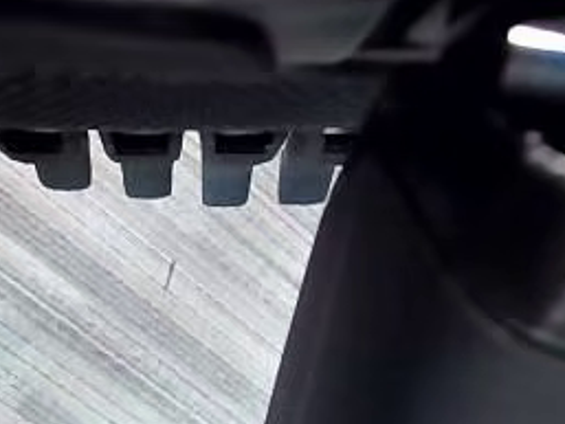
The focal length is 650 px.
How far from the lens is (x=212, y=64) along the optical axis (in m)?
0.06

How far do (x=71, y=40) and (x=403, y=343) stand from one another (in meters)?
0.04

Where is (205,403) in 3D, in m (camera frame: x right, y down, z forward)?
(-0.074, 0.184, 0.612)

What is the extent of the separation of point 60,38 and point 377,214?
0.094ft

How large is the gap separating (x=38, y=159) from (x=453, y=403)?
86 mm

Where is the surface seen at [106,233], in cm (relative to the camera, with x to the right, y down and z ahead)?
(-16.5, 2.0, 60.1)

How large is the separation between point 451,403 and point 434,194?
0.01 m

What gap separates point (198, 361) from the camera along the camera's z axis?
2.027ft

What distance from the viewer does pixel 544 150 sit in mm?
44

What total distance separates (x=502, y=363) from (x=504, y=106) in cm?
1.8

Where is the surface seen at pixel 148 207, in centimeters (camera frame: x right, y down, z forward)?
(-13.0, -0.4, 62.6)

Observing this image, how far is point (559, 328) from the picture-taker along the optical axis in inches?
1.64

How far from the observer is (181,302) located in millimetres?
622

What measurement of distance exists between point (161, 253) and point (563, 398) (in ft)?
1.96

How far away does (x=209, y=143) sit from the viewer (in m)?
0.11

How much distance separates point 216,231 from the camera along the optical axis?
25.78 inches

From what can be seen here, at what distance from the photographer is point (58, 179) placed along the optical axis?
0.411 feet

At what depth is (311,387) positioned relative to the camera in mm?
53
